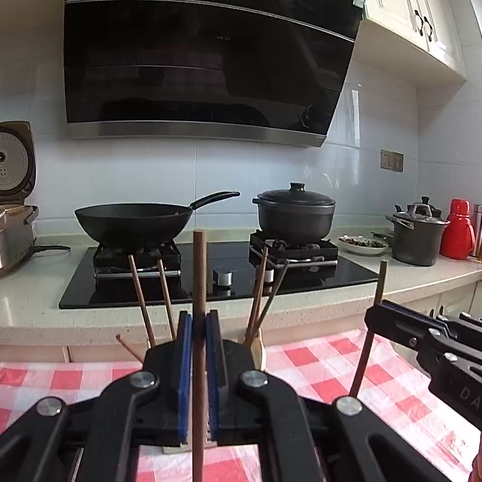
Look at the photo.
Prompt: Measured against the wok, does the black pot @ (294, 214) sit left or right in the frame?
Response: right

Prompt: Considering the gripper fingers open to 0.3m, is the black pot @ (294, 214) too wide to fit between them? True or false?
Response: false

